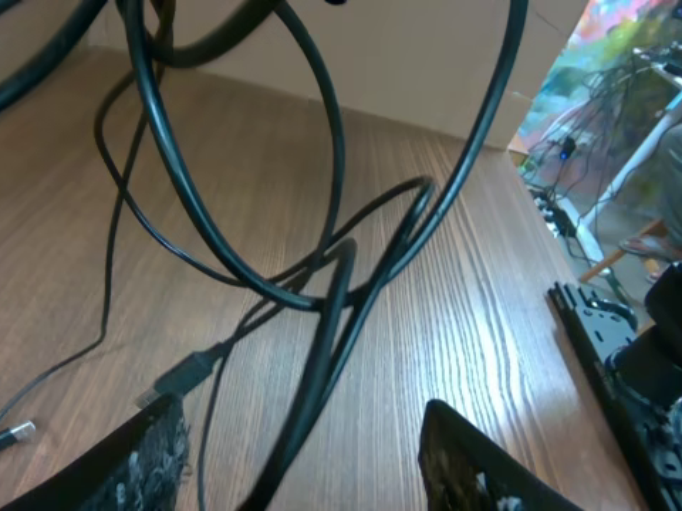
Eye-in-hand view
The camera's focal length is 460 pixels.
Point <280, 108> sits 78.9 cm from the camera.
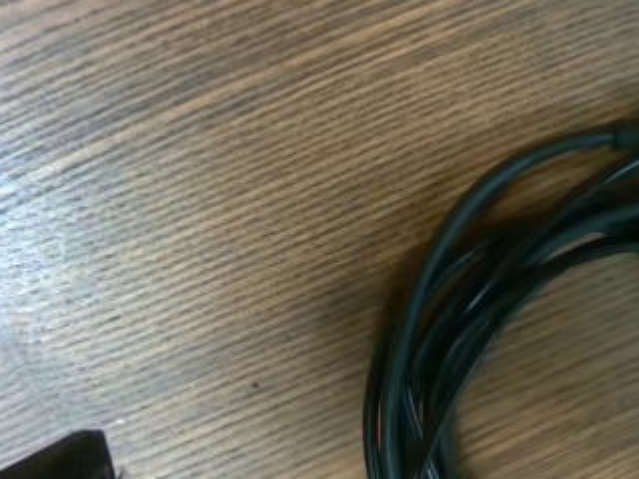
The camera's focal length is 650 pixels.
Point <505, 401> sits 16.2 cm from the camera.
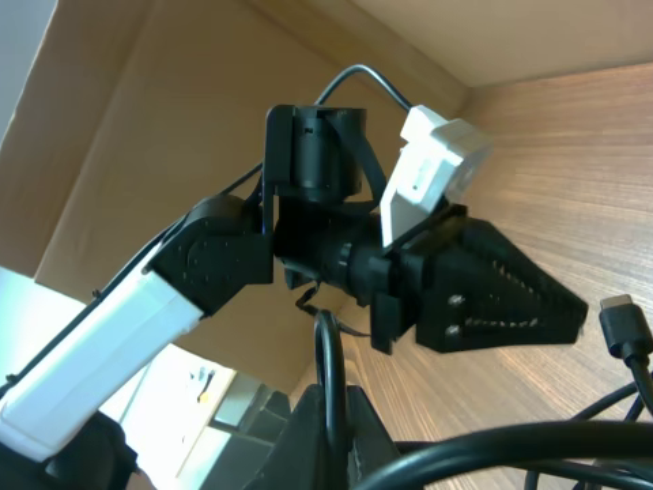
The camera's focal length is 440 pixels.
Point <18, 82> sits 191.1 cm from the camera.
